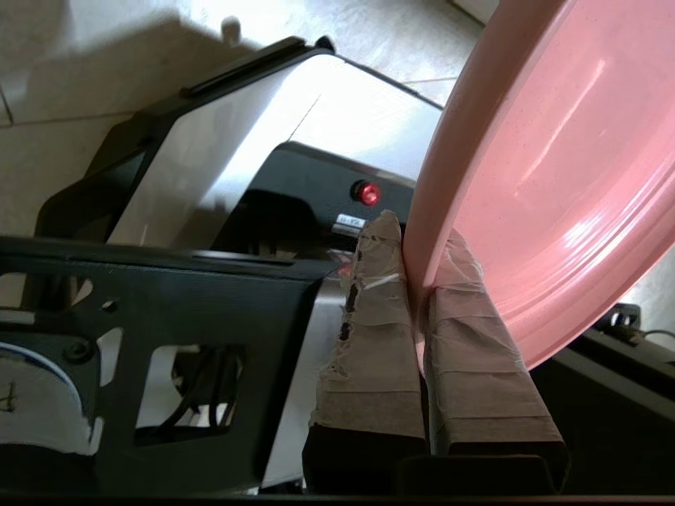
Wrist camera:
### how far is the spot at pixel column 594, row 308 from the plate at column 612, row 161 in real life
Answer in millimetres. Answer in JSON.
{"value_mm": 65}

### From the camera's point of view, is the plate at column 612, row 161 more than 74mm away? Answer in JSON.
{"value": true}

### The spot at pixel column 610, row 242 to the spot at pixel column 222, row 171, how far? Answer in millimetres. Answer in JSON.
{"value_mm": 372}

### Need to know the nearer one: the spot at pixel column 332, row 194 or the spot at pixel column 594, row 308. Answer in JSON.
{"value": "spot at pixel column 594, row 308"}

### Where along the depth axis is the spot at pixel column 590, row 202, counting from the camera? Answer in millimetres. Answer in JSON.
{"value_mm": 190}

### The spot at pixel column 610, row 242 is how far from the camera? Answer in millimetres. Answer in JSON.
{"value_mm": 197}

### Range to the spot at pixel column 222, row 171? Answer in millimetres. Answer in JSON.
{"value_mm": 470}

